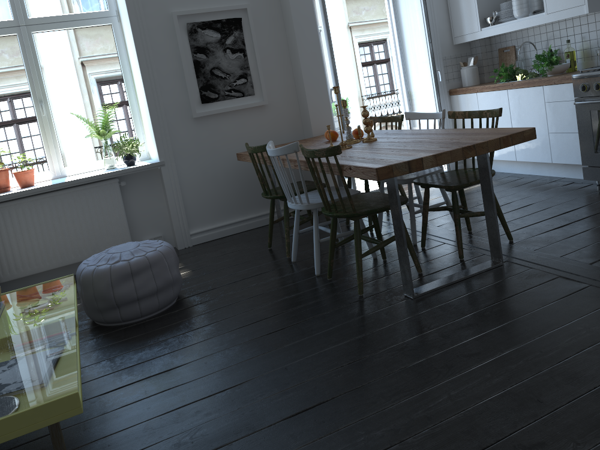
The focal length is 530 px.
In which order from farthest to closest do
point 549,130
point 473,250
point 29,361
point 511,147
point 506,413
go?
1. point 29,361
2. point 511,147
3. point 549,130
4. point 473,250
5. point 506,413

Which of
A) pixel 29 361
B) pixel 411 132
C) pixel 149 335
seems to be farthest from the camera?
pixel 29 361

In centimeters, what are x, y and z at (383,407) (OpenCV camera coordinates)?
(29, 63, 192)

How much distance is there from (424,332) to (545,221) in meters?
1.66

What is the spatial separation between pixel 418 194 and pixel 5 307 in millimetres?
7572

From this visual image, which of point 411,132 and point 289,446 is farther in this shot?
point 411,132

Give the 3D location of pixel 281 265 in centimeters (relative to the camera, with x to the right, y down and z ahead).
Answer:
(-13, 27, 364)

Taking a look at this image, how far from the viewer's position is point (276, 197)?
3.72m

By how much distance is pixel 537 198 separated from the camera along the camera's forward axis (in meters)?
4.09

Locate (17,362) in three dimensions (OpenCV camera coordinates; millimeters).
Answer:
(-4499, 2168, 8727)

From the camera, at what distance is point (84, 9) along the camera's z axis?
4.39 m

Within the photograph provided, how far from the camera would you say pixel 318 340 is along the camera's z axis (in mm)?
2497

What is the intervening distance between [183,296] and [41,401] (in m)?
6.77

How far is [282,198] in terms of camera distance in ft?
12.2

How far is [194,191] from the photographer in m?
4.54

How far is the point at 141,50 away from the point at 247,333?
263 centimetres

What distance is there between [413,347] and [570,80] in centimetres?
301

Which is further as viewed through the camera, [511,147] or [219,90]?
[511,147]

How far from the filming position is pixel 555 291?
8.31 feet

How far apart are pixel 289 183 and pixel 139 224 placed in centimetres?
180

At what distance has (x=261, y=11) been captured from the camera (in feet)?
14.8

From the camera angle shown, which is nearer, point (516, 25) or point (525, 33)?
point (516, 25)

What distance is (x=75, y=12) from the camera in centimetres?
436
